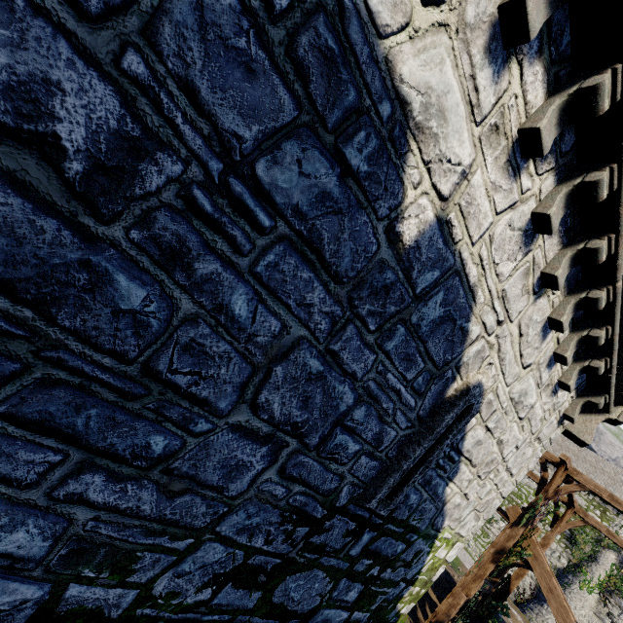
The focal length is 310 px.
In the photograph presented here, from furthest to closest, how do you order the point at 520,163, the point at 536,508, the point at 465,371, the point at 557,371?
the point at 536,508, the point at 557,371, the point at 465,371, the point at 520,163

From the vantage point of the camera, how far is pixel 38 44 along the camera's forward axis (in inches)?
54.8

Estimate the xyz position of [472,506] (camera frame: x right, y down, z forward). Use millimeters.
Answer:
(3247, 3933, 6277)

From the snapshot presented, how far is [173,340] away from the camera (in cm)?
217

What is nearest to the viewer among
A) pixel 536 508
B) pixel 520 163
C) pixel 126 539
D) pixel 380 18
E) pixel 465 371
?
pixel 380 18

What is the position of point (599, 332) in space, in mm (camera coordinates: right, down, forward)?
(4729, 344, 5121)

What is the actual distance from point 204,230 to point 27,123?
92cm

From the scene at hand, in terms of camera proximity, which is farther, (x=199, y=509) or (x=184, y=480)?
(x=199, y=509)

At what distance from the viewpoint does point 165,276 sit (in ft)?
6.55

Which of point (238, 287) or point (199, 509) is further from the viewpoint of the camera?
point (199, 509)

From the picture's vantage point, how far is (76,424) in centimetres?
207

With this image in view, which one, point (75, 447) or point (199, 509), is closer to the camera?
point (75, 447)

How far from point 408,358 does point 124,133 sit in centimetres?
315

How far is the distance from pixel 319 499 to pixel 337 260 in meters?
2.89

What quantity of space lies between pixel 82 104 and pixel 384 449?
166 inches

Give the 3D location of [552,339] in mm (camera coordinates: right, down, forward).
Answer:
(3967, 457, 5129)

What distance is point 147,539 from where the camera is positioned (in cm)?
271

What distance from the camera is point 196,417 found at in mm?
2482

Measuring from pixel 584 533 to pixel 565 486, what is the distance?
27880mm

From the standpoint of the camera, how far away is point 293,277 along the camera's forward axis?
244cm

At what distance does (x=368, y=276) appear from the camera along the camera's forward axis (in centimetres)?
279

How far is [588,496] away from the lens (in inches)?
1187

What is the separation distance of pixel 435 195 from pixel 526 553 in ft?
42.5
